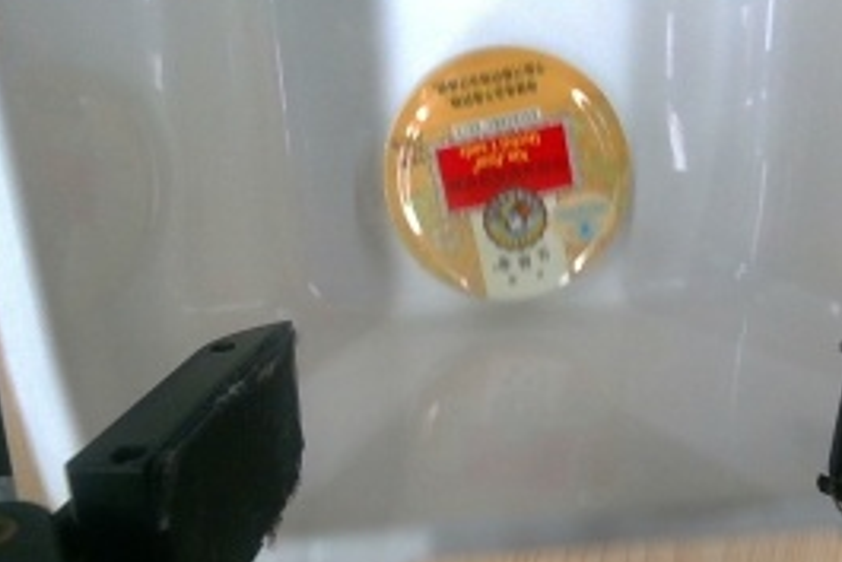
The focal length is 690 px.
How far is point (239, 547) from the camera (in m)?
0.08
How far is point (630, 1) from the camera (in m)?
0.21
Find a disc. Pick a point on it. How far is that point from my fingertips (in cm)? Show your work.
Where the fingertips would meet: pixel (552, 373), depth ≈ 11.2 cm
Disc: pixel (509, 169), depth ≈ 20.3 cm
Forward = object depth - fingertip depth = 20.3 - 11.2 = 9.1 cm
Right of the fingertips ≈ -0.5 cm
Down from the fingertips ≈ -5.4 cm
Straight-line distance = sqrt(forward^2 + right^2 + down^2) = sqrt(9.1^2 + (-0.5)^2 + (-5.4)^2) = 10.6 cm
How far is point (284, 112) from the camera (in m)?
0.21
